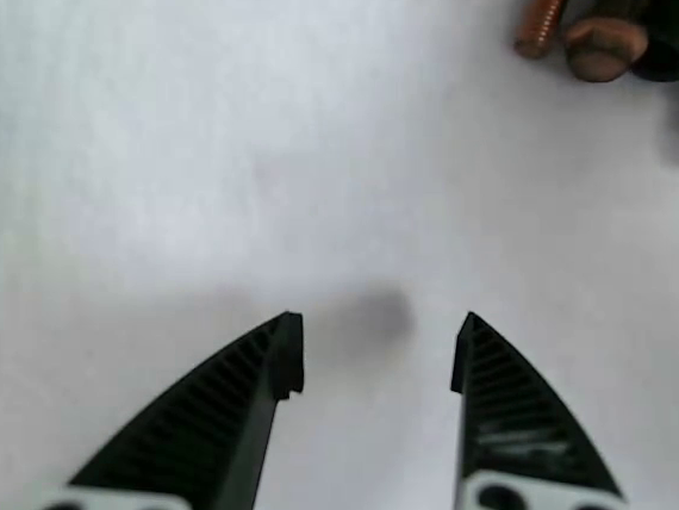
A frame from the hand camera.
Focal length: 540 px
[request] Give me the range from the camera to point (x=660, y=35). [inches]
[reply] 5.4
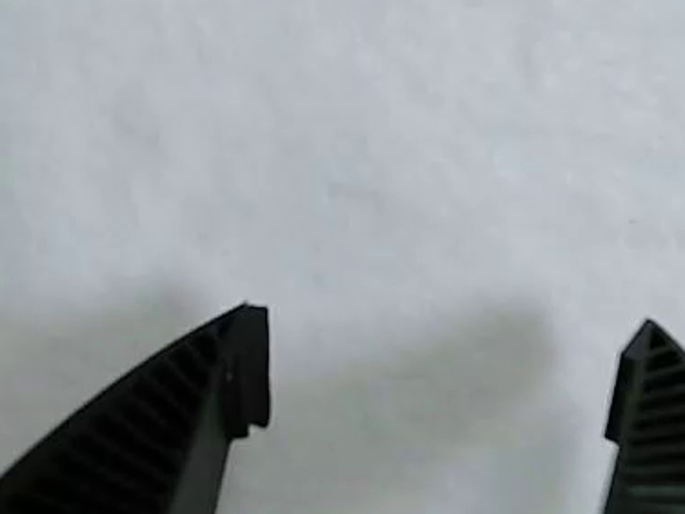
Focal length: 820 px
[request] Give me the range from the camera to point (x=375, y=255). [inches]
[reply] 5.7
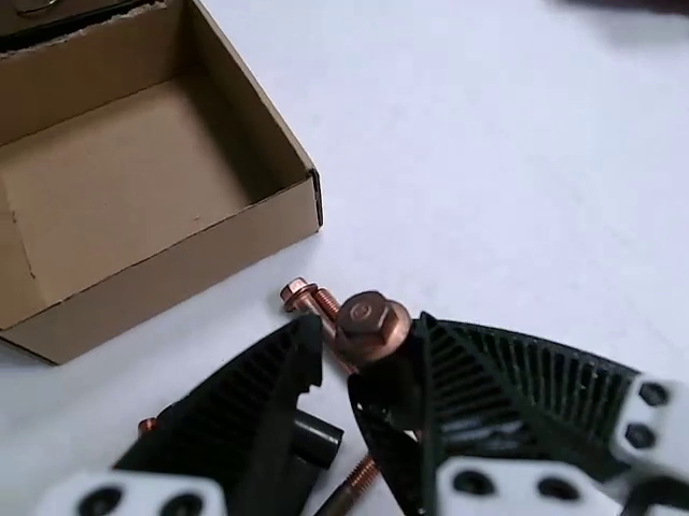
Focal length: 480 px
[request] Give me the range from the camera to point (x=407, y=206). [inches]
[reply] 11.2
